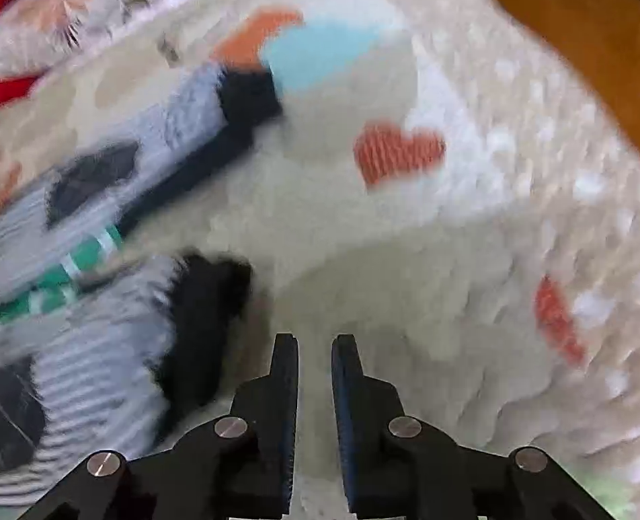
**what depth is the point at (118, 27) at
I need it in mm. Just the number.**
584

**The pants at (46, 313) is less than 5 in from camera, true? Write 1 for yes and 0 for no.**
0

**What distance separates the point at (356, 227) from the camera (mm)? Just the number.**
177

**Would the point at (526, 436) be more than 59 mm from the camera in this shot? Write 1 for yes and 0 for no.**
1

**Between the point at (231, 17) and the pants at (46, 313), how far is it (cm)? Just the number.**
32.7

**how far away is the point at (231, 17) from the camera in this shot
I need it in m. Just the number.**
0.359

